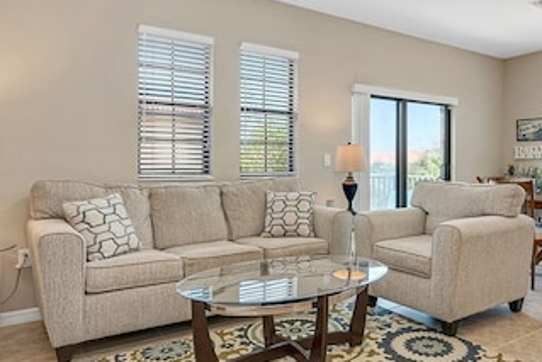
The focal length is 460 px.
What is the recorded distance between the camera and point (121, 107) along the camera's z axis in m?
3.89

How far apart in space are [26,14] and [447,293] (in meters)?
3.52

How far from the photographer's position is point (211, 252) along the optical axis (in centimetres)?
331

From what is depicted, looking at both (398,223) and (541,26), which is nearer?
(398,223)

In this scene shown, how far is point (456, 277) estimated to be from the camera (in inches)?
109

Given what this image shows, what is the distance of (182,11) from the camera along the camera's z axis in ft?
13.5

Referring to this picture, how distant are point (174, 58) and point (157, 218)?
142cm

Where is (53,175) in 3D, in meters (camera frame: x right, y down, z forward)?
(-1.57, -0.04, 3.66)

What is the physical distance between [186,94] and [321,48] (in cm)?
163

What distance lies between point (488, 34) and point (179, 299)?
4.84 meters

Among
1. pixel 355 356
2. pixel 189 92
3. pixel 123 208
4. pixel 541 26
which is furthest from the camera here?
pixel 541 26

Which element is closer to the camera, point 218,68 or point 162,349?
point 162,349

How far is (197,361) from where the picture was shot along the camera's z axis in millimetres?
2321

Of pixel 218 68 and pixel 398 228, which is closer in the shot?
pixel 398 228

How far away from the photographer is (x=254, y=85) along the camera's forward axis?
4484 millimetres

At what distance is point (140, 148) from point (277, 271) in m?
1.87

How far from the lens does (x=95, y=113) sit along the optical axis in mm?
3792

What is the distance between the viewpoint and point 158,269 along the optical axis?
301cm

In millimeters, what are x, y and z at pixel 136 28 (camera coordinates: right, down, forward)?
(-1068, -1266, 3930)

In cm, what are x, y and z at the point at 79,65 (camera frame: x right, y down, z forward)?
(-143, -89, 372)

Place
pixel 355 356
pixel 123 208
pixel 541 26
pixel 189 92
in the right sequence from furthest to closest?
1. pixel 541 26
2. pixel 189 92
3. pixel 123 208
4. pixel 355 356

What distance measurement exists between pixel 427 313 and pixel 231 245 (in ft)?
4.94

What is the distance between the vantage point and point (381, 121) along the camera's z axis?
18.2 feet
